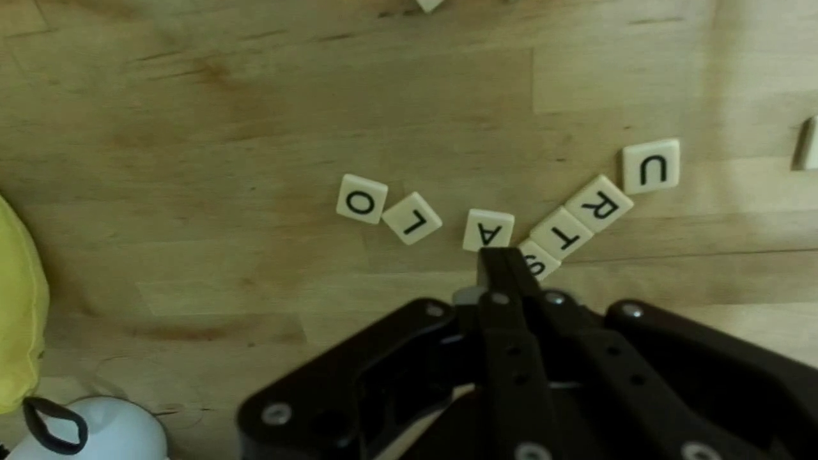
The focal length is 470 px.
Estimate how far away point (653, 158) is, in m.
0.169
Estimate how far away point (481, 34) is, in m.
0.156
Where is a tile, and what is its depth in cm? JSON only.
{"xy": [488, 228], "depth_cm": 19.3}
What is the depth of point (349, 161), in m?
0.188
